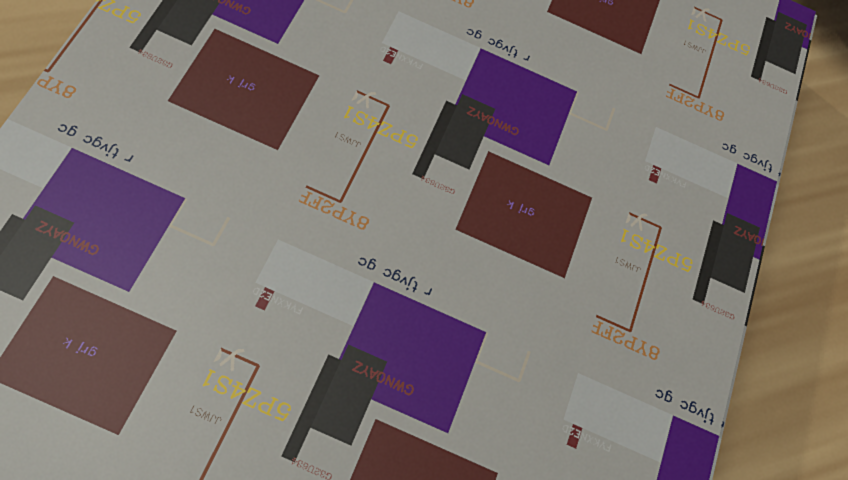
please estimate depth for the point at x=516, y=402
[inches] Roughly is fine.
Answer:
7
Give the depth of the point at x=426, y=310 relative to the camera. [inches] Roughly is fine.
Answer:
7
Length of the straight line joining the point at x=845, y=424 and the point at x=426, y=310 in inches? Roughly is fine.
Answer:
4
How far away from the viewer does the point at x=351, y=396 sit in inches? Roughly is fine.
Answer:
7
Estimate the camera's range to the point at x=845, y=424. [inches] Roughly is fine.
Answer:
9
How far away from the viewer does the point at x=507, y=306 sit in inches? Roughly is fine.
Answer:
8
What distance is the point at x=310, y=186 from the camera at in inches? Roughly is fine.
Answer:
8
